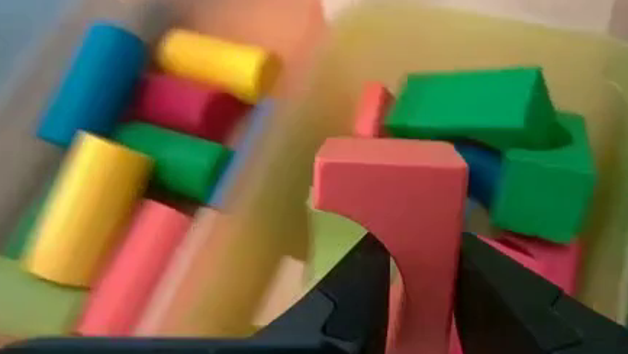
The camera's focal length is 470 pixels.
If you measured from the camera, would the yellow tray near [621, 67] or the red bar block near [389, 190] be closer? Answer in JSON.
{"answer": "red bar block"}

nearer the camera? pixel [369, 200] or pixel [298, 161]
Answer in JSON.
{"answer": "pixel [369, 200]"}

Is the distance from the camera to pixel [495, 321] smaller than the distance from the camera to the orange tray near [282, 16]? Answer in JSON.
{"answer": true}

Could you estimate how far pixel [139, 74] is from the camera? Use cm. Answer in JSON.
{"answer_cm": 25}

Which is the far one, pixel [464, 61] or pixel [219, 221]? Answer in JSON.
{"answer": "pixel [464, 61]"}

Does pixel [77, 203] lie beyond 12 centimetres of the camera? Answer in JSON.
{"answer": true}

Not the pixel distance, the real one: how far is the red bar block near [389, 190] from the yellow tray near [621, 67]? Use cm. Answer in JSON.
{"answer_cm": 13}

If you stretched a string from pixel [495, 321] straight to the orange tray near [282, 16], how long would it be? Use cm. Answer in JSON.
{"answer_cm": 19}

